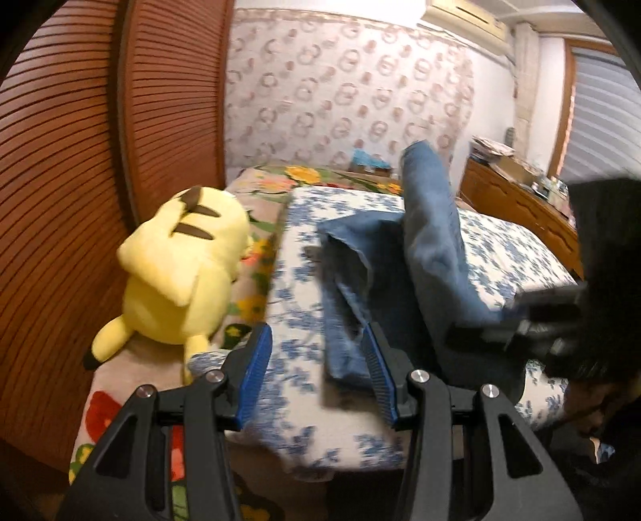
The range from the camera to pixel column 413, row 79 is 5.0 feet.
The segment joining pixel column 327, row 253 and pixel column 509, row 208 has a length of 6.3 feet.
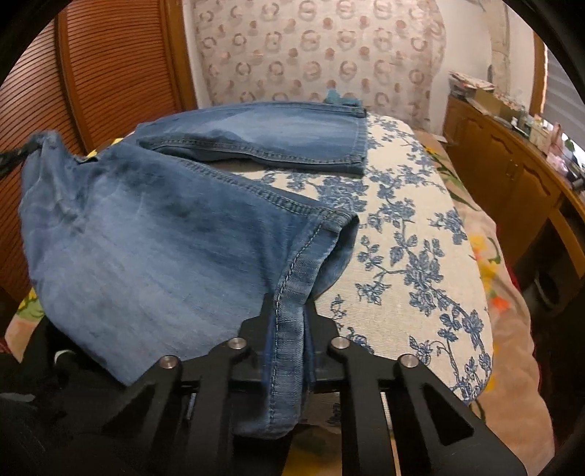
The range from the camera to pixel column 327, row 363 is 0.2 feet.
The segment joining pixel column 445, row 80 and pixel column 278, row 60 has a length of 5.0 feet.
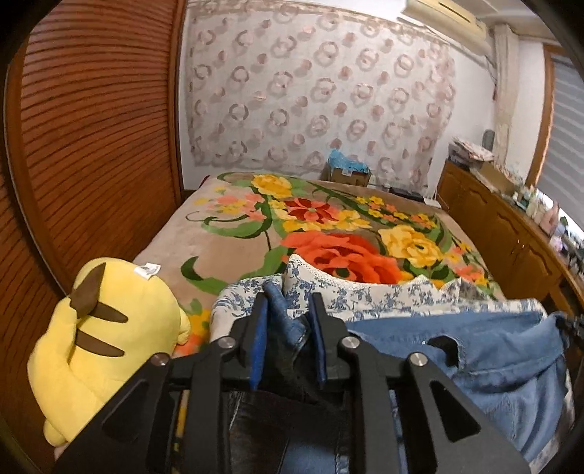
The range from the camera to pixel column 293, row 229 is 2.7 feet.
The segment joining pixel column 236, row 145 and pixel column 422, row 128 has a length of 5.2 feet.
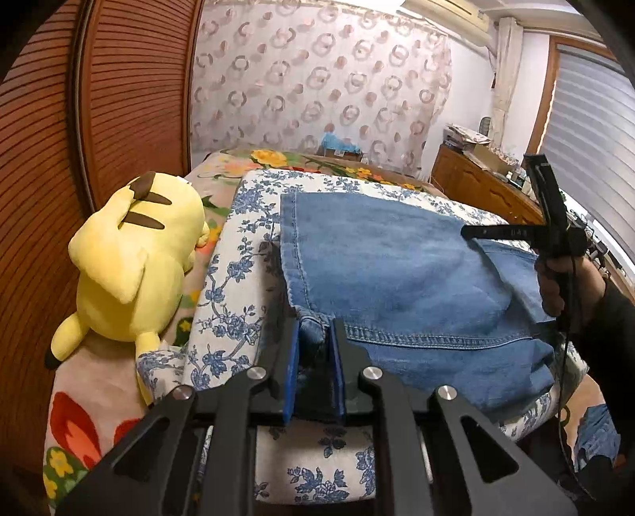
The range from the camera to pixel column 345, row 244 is 0.7 feet.
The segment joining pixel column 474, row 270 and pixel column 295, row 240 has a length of 0.7 feet.
